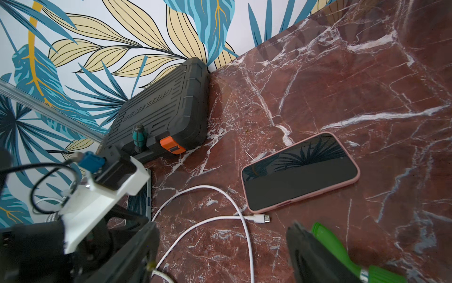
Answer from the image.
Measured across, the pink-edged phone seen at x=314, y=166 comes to 7.6 centimetres.
